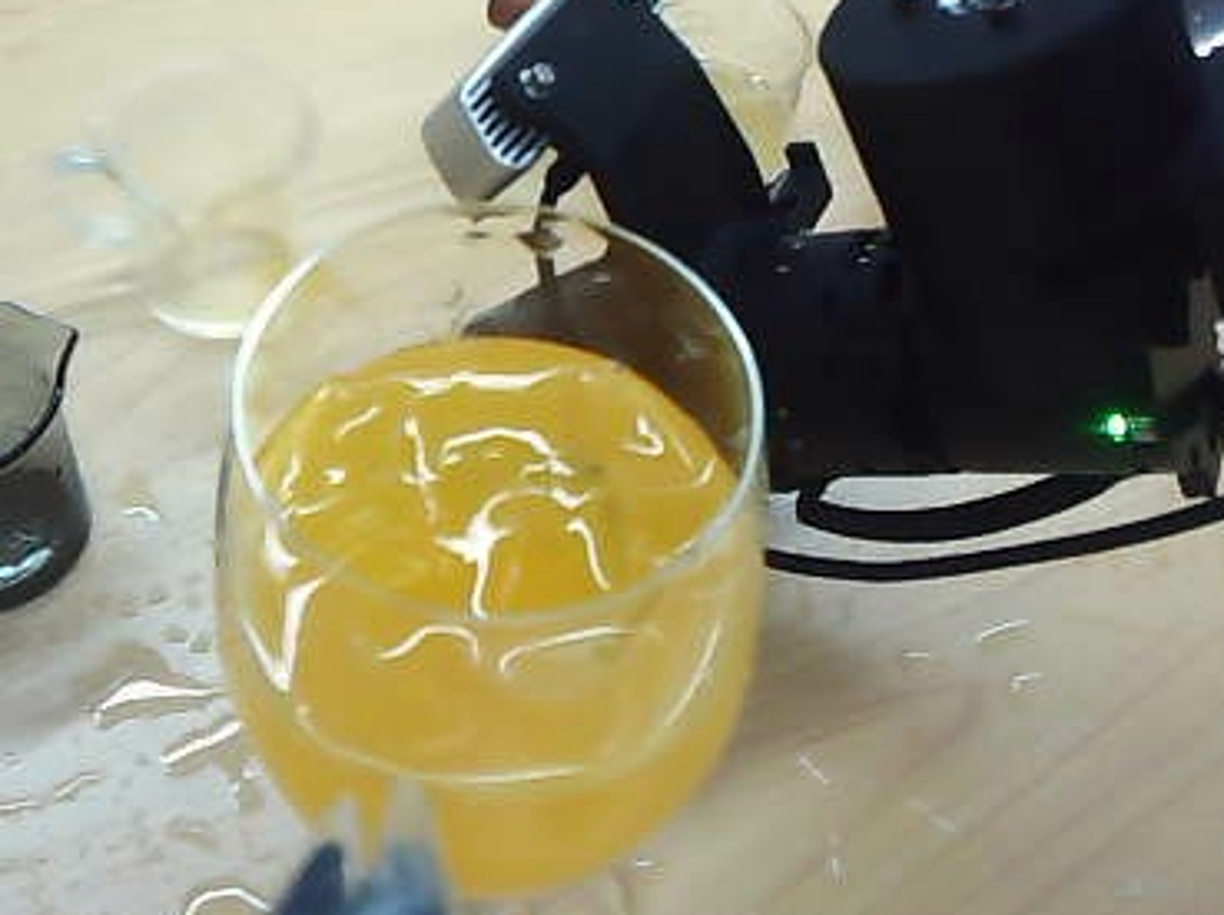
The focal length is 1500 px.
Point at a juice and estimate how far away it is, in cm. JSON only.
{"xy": [472, 618], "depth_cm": 18.6}
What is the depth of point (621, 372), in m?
0.22
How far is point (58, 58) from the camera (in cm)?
52.5
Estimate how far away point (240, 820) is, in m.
0.35
